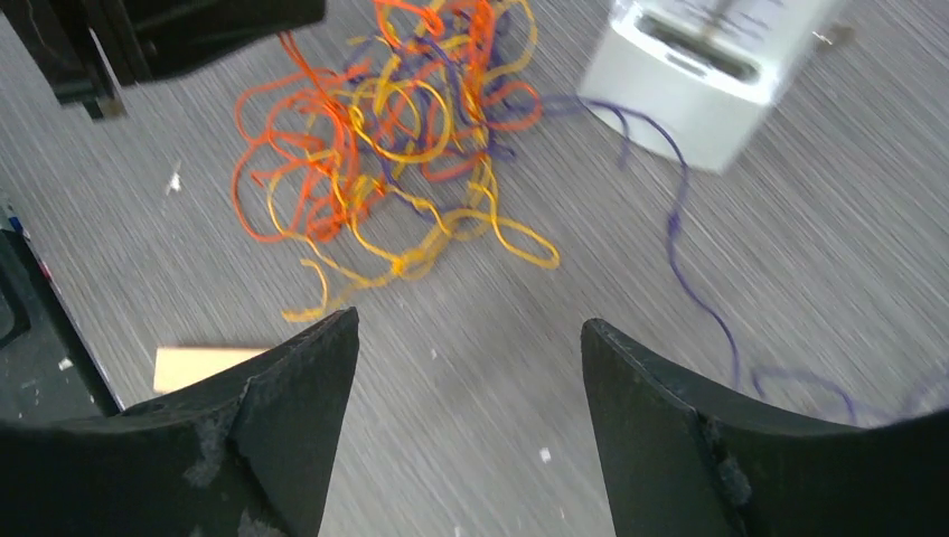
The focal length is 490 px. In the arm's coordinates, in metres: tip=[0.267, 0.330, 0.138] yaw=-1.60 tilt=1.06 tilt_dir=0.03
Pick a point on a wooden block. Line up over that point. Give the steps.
Wooden block: at (186, 364)
Spot straight below the gripper: (494, 338)
Error right in the image ≈ -0.174 m
Error up in the image ≈ -0.015 m
Image right, in the arm's axes = (cos(yaw), sin(yaw)) = (cos(-1.60), sin(-1.60)) = (-0.029, -1.000)
Image up, in the arm's axes = (-sin(yaw), cos(yaw)) = (1.000, -0.029)
Move = error right · image right + error up · image up = -0.174 · (-0.029, -1.000) + (-0.015) · (1.000, -0.029) = (-0.010, 0.174) m
New position = tip + move = (0.267, 0.330) + (-0.010, 0.174) = (0.257, 0.504) m
Length of the move = √((-0.010)² + 0.174²) = 0.174 m
Already lined up (within 0.02 m)? 0.174 ≥ 0.02, so no
